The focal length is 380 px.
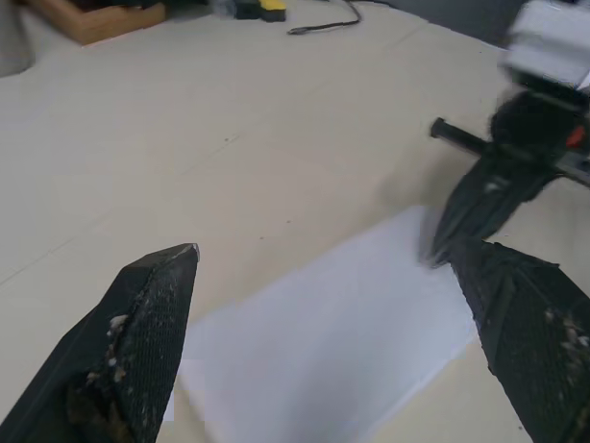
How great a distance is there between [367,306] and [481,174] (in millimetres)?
107

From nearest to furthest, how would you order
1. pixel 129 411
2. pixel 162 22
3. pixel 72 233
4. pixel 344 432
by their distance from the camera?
pixel 129 411
pixel 344 432
pixel 72 233
pixel 162 22

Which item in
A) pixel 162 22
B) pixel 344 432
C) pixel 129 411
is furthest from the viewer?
pixel 162 22

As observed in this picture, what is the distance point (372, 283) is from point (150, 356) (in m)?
0.208

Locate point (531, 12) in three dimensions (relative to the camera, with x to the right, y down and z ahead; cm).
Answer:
(10.9, -9.6, 17.3)

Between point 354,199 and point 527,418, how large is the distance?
0.856 ft

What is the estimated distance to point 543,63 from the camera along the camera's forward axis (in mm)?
186

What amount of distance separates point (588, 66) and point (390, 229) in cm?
16.2

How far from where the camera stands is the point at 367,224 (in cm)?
30.4

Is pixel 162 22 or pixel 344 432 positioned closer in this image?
pixel 344 432

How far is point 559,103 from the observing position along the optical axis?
20.3 centimetres

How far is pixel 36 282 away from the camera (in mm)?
244

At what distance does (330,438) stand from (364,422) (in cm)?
2.1

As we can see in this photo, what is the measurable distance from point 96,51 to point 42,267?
0.349 metres

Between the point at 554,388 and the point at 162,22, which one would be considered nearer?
the point at 554,388

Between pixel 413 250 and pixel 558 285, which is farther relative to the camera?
pixel 413 250

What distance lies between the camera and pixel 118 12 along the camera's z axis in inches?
19.94

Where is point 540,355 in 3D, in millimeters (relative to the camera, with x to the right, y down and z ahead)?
(44, 24, 68)

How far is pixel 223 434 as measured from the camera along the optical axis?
7.38 inches

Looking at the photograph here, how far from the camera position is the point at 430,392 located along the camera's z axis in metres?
0.214

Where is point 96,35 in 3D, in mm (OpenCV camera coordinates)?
(-259, -244, 496)

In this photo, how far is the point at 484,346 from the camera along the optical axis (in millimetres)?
86

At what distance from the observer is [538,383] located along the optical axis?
6.8cm
